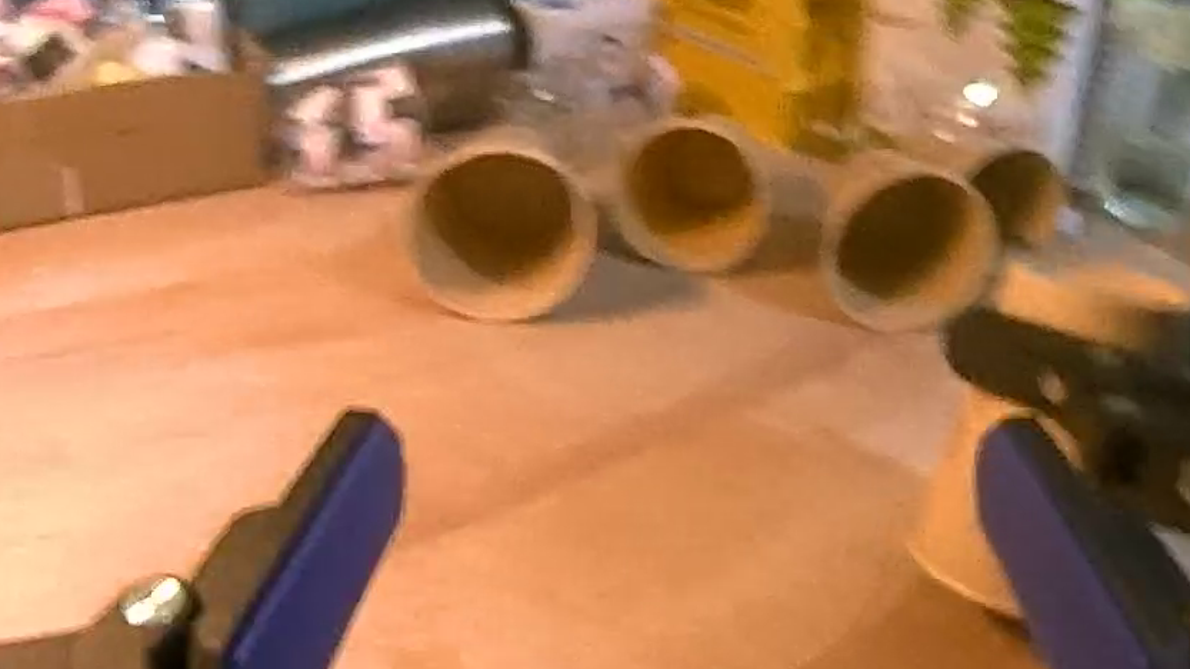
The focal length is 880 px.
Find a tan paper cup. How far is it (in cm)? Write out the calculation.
Pixel: (502, 226)
Opposite edges: (435, 166), (565, 301)
Span in the image = √((565 - 435)² + (301 - 166)²) = 187 px
Physical span ≈ 7.4 cm
Distance = focal length × physical span / span in the image = 880 × 7.4 / 187 = 34.8 cm
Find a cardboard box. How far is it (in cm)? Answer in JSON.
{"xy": [57, 169], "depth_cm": 33.8}
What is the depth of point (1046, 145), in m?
0.49
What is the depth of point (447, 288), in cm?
34.4
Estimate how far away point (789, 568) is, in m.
0.24
